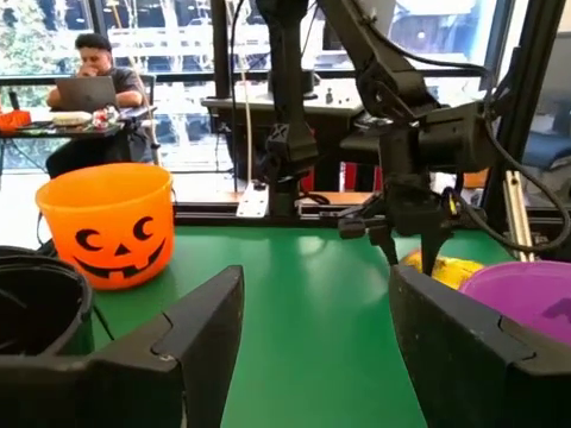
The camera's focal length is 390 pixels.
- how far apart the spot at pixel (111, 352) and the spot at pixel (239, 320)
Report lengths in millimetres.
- My estimate is 44 mm.
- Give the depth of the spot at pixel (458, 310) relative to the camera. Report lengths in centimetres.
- That's 7.7 cm.
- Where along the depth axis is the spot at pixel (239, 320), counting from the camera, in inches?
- Depth: 3.9 in.
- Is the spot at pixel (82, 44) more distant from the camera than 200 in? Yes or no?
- No
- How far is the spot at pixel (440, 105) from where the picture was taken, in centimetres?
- About 46.7 cm from the camera.
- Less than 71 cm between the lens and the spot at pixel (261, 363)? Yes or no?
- Yes
